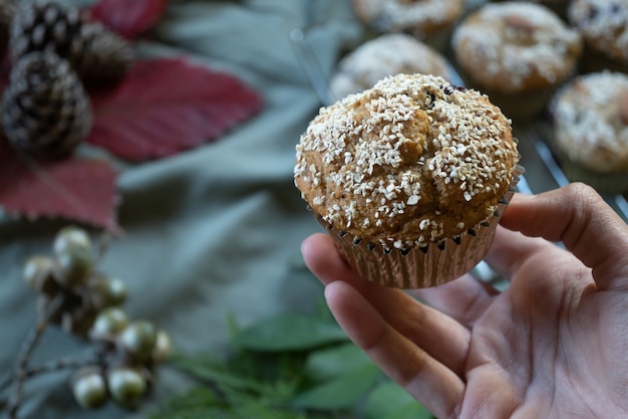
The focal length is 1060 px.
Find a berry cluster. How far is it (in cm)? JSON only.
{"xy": [95, 323], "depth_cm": 45.3}
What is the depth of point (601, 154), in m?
0.494
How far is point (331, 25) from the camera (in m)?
0.589
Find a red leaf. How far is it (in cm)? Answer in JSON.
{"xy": [168, 109], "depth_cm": 52.7}
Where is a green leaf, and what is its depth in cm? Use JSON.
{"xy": [289, 334], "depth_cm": 45.0}
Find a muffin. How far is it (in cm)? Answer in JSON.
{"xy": [408, 177], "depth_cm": 35.4}
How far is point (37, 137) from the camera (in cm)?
48.9
